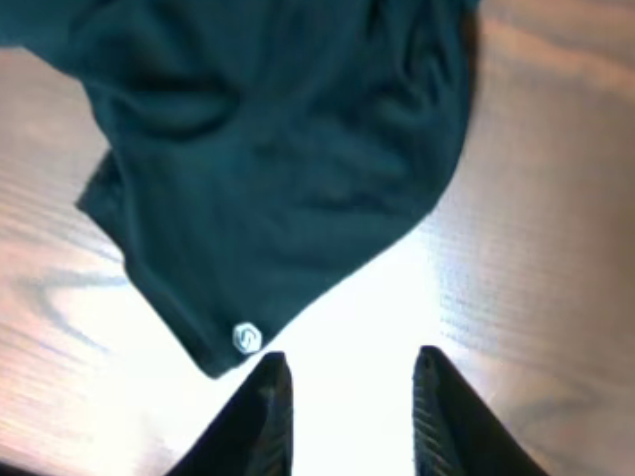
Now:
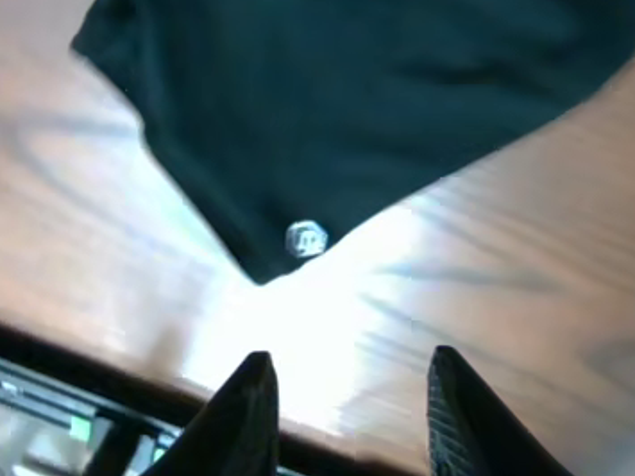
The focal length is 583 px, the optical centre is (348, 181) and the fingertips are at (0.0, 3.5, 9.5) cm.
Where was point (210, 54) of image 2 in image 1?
[172, 205]
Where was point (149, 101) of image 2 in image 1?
[129, 240]
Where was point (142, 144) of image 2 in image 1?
[133, 286]
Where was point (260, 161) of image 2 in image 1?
[210, 278]
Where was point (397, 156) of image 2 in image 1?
[307, 266]
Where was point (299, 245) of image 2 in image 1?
[244, 343]
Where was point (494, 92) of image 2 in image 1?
[365, 215]
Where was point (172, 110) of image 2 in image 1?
[145, 244]
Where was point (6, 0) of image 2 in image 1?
[39, 195]
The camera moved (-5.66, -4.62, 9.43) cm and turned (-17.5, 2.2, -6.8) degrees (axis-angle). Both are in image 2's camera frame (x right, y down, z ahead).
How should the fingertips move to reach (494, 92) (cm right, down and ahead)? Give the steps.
In image 1: (365, 215)
Lens distortion: small
Corrected for the turn = (365, 215) rotated by (17.5, -2.2, 6.8) degrees = (349, 35)
Parallax in x = 349 - 494 = -145 px
Pixels from centre = 349 - 348 = 1 px
Depth = (focal length × move right - pixels from centre × move ahead) / parallax = (583 × (-5.66) - 1 × 9.43) / (-145) = (-3299.78 - 9.43) / (-145) = -3309.21 / (-145) = 22.8 cm
Right of the camera = (x - centre x) × depth / focal length = (494 - 348) × 22.8 / 583 = 5.7 cm
Down from the camera = (y - centre y) × depth / focal length = (92 - 181) × 22.8 / 583 = -3.5 cm
From the fingertips = (right, down, depth) - fingertips = (5.7, -3.5, 22.8) - (0.0, 3.5, 9.5) = (5.7, -7.0, 13.3) cm
Would closing now pinch that exact spot? no
